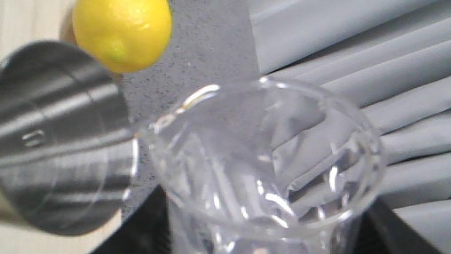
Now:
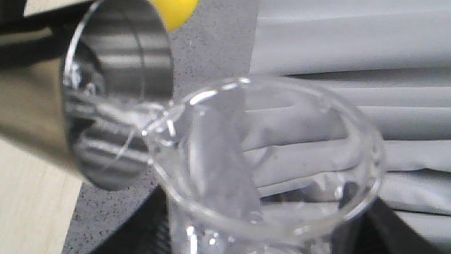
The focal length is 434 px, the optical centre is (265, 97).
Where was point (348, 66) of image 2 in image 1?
[351, 30]
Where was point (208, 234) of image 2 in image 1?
moved
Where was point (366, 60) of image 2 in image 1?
[367, 19]
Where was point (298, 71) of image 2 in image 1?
[306, 53]
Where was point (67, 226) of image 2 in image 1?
out of view
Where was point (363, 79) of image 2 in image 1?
[371, 38]
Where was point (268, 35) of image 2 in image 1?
[266, 30]
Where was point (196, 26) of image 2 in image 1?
[190, 46]
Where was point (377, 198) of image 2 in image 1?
on the gripper
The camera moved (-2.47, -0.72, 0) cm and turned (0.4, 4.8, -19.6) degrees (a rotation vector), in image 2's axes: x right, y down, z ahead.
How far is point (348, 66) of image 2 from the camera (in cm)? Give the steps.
Same point in image 1: (351, 30)
Lens distortion: small
With the camera's turn undone = (351, 30) rotated by (-0.4, -4.8, 19.6) degrees = (331, 60)
Shift in x = 331 - 348 = -17 px
Pixels from centre = 331 - 265 = 66 px
Depth = (focal length · move right - pixels from centre · move ahead) / shift = (434 · (-2.47) - 66 · 0) / (-17) = (-1071.98 - 0) / (-17) = -1071.98 / (-17) = 63.1 cm
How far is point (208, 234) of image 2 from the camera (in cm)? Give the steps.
Same point in image 1: it moved, so can't triangulate
Estimated depth ≈ 8.4 cm
